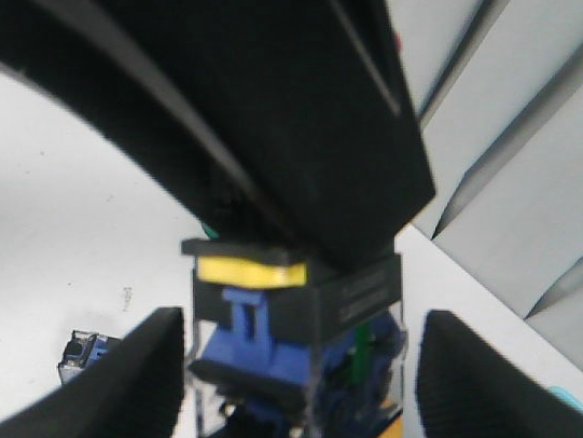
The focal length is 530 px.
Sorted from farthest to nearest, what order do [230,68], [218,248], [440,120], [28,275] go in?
[440,120]
[28,275]
[218,248]
[230,68]

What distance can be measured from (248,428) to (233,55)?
0.078m

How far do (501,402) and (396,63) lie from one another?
0.052 m

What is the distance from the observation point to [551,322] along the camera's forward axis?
1.814 feet

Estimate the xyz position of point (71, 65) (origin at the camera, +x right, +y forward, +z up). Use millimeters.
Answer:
(-34, 83, 24)

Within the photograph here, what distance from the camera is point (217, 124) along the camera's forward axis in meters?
0.067

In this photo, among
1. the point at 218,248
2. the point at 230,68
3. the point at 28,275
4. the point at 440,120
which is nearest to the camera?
the point at 230,68

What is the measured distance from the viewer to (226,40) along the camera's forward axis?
6.2 centimetres

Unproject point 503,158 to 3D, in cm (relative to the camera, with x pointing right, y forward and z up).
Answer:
(19.8, 49.2, 5.7)

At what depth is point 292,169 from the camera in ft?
0.244

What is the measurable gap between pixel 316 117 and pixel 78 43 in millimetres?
38

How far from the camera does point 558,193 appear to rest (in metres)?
0.460

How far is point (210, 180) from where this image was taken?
0.328ft

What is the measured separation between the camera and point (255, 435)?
109 mm

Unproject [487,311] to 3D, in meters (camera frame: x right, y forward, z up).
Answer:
(0.210, 0.567, -0.099)

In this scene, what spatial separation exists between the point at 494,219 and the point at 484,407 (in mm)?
481

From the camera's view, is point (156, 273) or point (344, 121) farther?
point (156, 273)

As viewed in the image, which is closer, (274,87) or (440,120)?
(274,87)

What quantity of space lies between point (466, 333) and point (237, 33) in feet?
0.228

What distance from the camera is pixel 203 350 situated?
109 millimetres

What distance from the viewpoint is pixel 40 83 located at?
87 mm

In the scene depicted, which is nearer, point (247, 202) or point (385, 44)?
point (385, 44)

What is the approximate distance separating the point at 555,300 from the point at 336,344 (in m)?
0.519
